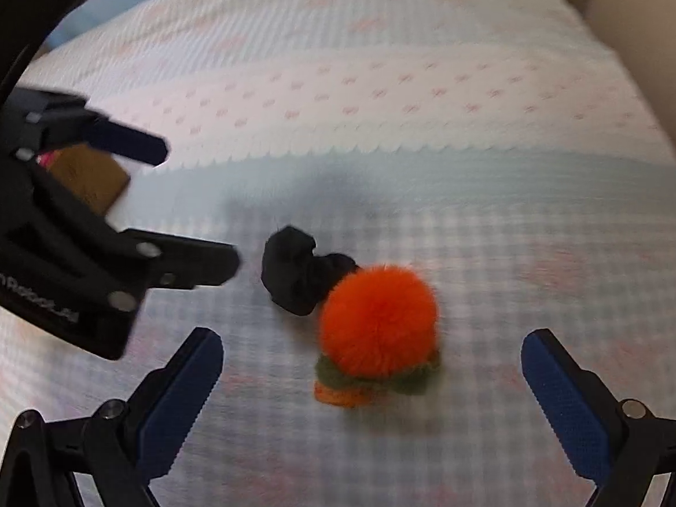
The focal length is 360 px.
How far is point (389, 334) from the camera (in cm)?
17.2
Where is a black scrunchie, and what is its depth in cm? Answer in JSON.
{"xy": [298, 275], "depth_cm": 22.4}
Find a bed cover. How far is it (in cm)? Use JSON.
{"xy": [484, 183], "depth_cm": 27.9}
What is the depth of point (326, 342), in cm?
18.7
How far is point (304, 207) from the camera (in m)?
0.285
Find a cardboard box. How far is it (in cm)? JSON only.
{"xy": [88, 177], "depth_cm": 27.7}
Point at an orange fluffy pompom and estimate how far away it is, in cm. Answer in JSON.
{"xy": [379, 322], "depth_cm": 17.6}
